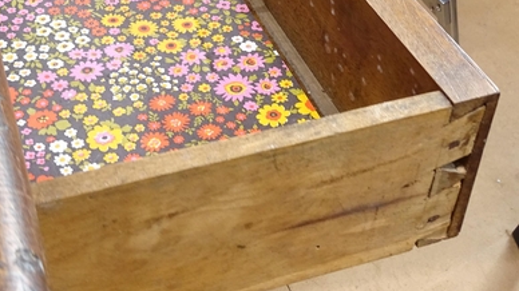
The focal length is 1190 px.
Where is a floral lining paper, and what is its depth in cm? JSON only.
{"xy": [118, 18], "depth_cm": 110.8}
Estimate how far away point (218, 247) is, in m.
0.839
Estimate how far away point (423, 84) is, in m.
0.850
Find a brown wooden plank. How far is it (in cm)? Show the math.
Pixel: (244, 214)
Edge pixels: (51, 266), (440, 154)
Size in the image = sqrt((440 - 51)**2 + (266 - 154)**2) = 405 px
Physical size ~ 28.1 cm
Depth = focal length * physical size / size in the image = 1190 * 28.1 / 405 = 82.6 cm
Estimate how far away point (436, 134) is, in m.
0.834
